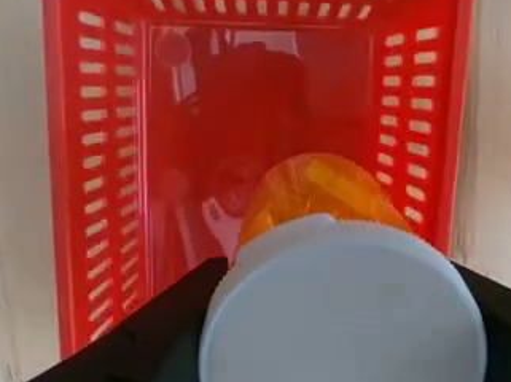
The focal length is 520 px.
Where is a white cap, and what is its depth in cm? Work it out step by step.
Location: (344, 341)
Edges: (203, 340), (484, 348)
Span in pixels = sqrt((484 - 203)^2 + (348 - 340)^2) = 281 px
True span: about 4.3 cm
Distance from the camera = focal length * true span / span in pixels = 520 * 4.3 / 281 = 8.0 cm
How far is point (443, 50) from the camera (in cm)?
14.7
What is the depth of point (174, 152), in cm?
19.7
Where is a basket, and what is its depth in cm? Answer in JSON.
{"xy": [249, 51], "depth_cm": 19.1}
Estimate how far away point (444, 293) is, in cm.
7.7
